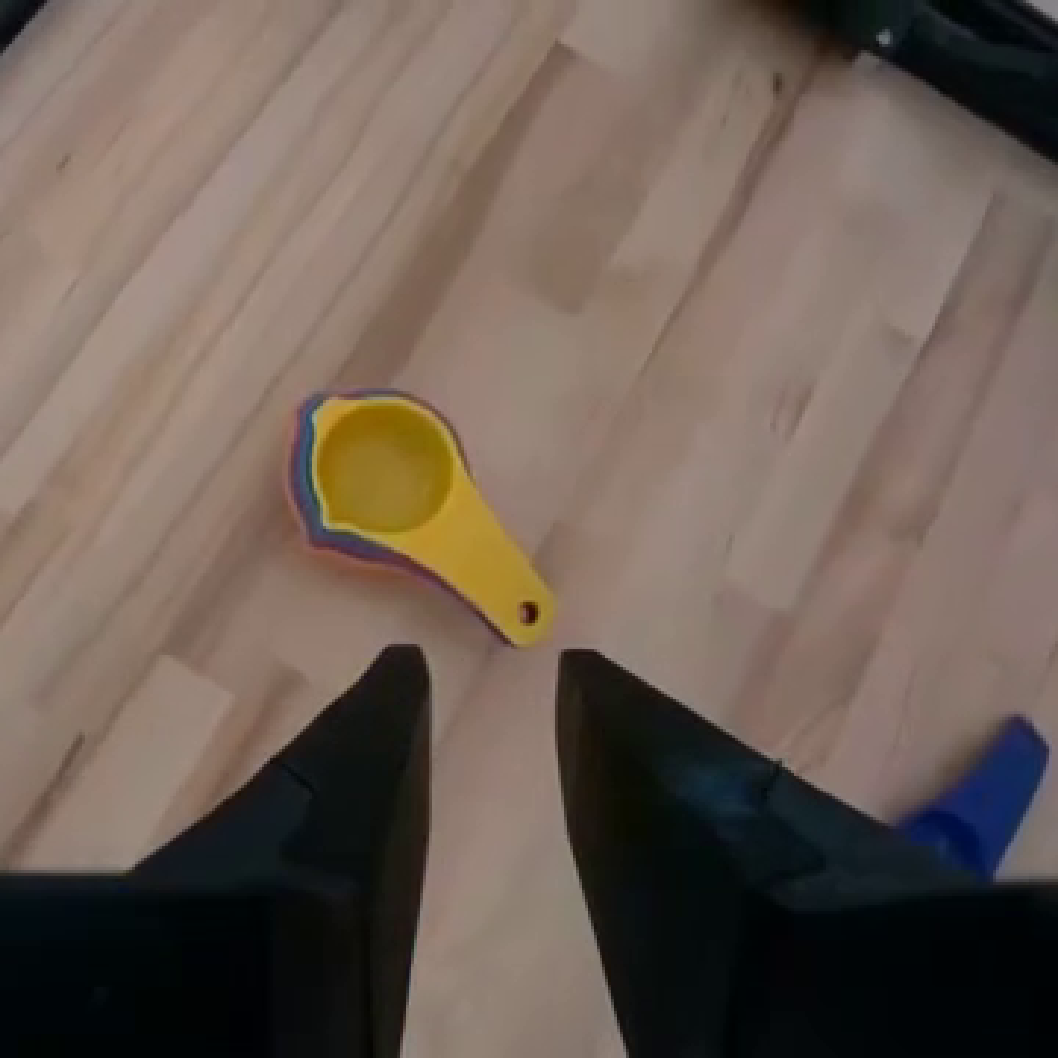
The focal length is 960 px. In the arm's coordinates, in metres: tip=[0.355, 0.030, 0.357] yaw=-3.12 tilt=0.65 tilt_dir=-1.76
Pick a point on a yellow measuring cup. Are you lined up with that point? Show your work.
Yellow measuring cup: at (395, 512)
Going straight down, the gripper lands at: (331, 791)
Offset right in the picture ≈ 0.024 m
Offset up in the picture ≈ 0.122 m
Picture right, in the arm's axes = (cos(yaw), sin(yaw)) = (cos(-3.12), sin(-3.12)) = (-1.000, -0.022)
Picture up, in the arm's axes = (-sin(yaw), cos(yaw)) = (0.022, -1.000)
Move = offset right * picture right + offset up * picture up = 0.024 * (-1.000, -0.022) + 0.122 * (0.022, -1.000) = (-0.021, -0.123) m
New position = tip + move = (0.355, 0.030) + (-0.021, -0.123) = (0.334, -0.093) m
Distance to move = sqrt((-0.021)^2 + (-0.123)^2) = 0.125 m
Lined up (within 0.02 m)? 0.125 >= 0.02, so no
